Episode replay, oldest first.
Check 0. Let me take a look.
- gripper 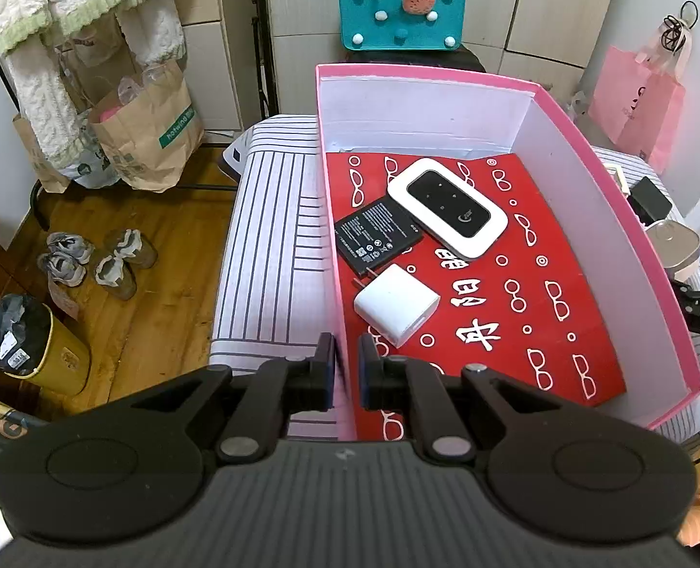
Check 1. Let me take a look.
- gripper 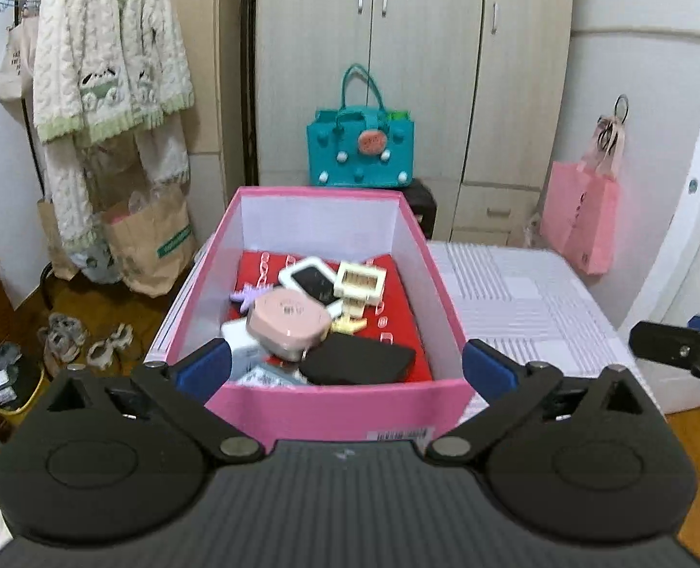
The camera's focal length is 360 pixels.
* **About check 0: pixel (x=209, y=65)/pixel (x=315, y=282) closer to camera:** pixel (x=315, y=282)
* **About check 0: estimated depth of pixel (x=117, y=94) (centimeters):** 80.0
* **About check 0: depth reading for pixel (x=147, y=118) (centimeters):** 80.8
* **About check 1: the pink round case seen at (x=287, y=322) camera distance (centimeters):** 33.0
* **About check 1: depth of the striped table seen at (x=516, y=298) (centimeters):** 47.4
